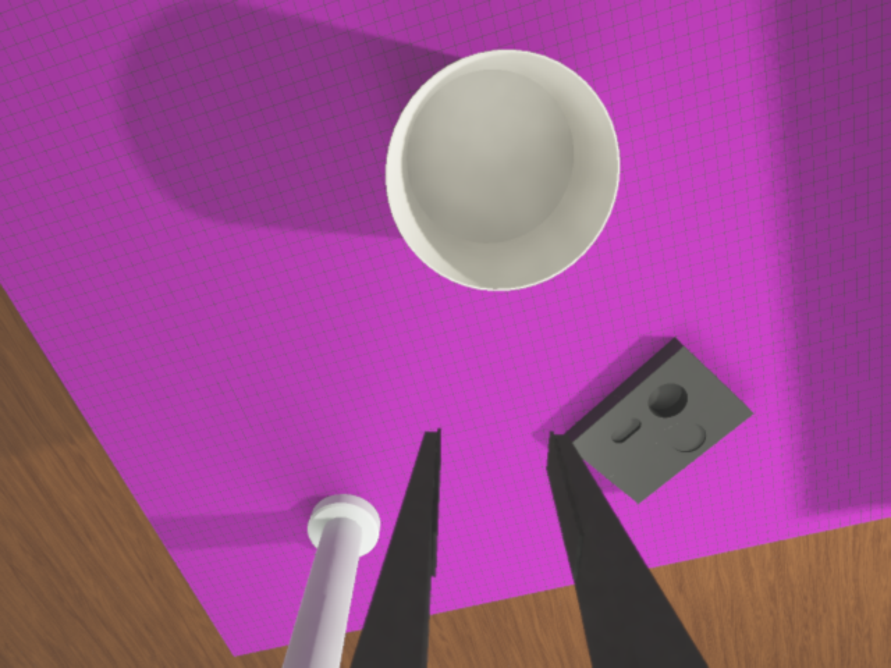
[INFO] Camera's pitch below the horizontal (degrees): 67
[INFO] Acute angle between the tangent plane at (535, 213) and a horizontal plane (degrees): 0
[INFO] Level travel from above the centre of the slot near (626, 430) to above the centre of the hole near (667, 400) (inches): 2
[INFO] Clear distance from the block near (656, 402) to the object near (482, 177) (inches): 8
